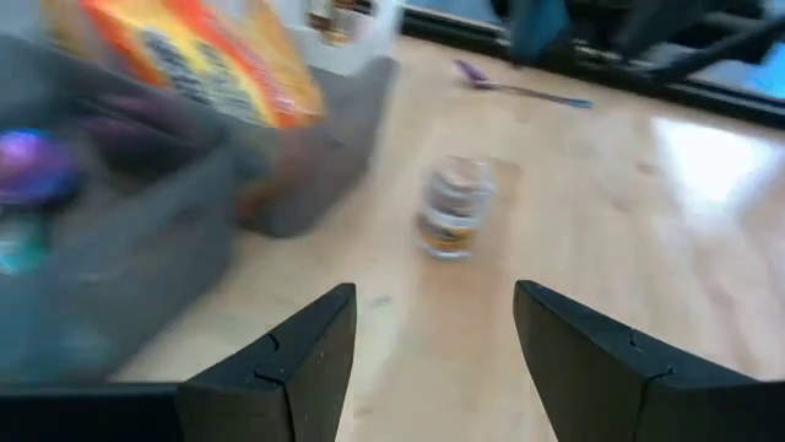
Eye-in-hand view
What side-to-side motion aligns the claw with the grey bin @ (142, 231)? Use a full sentence. Lining my fingers up with the grey bin @ (142, 231) takes a sideways move of 10.7 centimetres left.
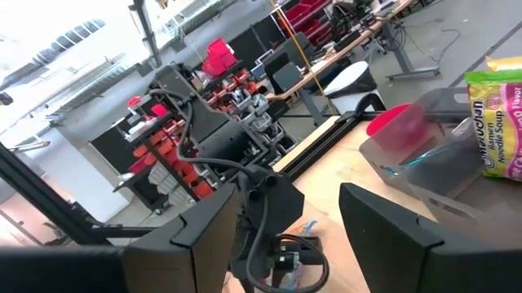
What side-to-side motion aligns the claw with the noodle packet @ (495, 86)? Use a full sentence. Lining my fingers up with the noodle packet @ (495, 86) takes a sideways move of 26.0 centimetres right.
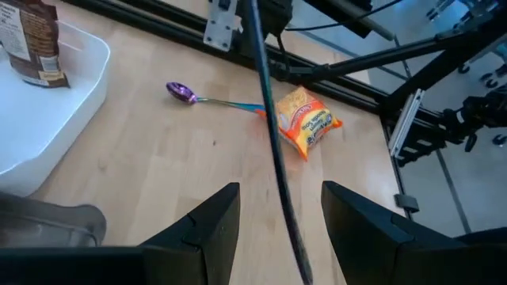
What side-to-side motion aligns the claw with the white bin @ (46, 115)? Use a full sentence. Lining my fingers up with the white bin takes a sideways move of 27.1 centimetres left.
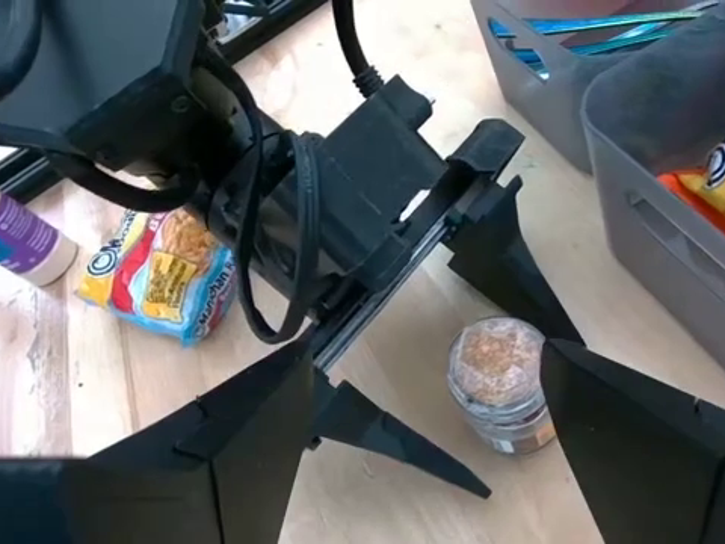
What side-to-side motion aligns the claw with the jar @ (494, 349)? Use a full sentence. Lining my fingers up with the jar @ (494, 349) takes a sideways move of 3.0 centimetres right.
